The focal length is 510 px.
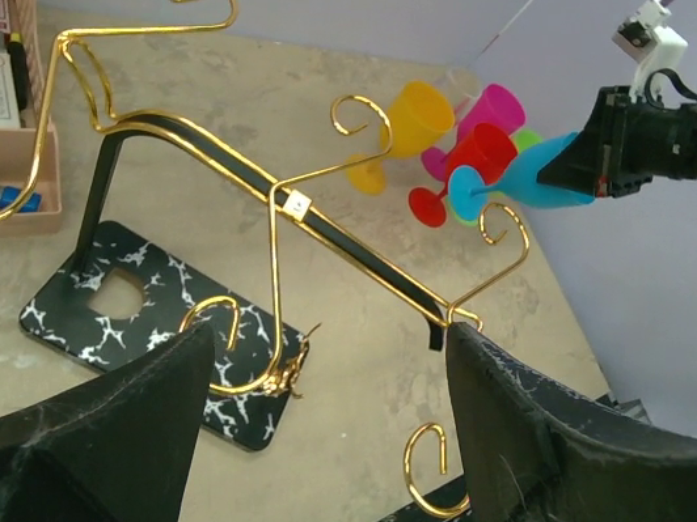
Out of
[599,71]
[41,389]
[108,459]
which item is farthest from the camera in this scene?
[599,71]

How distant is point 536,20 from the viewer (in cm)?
94.8

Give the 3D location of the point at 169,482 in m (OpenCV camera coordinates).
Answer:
(-0.039, 0.049, 0.113)

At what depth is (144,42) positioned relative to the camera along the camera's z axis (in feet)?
2.242

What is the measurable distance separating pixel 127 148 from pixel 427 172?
18.94 inches

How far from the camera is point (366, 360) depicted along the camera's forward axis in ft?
2.111

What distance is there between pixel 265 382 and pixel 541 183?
364 millimetres

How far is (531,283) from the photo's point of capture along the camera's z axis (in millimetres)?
883

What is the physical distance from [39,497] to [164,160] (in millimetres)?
604

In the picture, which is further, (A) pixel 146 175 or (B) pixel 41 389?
(A) pixel 146 175

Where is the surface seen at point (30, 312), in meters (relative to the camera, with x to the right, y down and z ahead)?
(-0.286, 0.046, 0.461)

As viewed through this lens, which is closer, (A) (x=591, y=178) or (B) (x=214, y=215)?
(A) (x=591, y=178)

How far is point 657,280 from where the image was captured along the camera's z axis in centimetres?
81.7

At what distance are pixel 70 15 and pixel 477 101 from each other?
1.831ft

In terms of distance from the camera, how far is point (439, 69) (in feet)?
3.412

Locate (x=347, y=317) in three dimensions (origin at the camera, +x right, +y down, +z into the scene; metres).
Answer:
(-0.001, 0.072, 0.657)

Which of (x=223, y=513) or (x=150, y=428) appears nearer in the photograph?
(x=150, y=428)

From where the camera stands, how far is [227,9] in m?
0.734

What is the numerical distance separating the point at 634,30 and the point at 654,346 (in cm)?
60.0

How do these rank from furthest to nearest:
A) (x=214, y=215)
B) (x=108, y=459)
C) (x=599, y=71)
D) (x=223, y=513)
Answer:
(x=599, y=71), (x=214, y=215), (x=223, y=513), (x=108, y=459)

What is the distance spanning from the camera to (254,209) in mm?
657

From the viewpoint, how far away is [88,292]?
1.619ft

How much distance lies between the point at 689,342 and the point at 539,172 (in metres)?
0.476
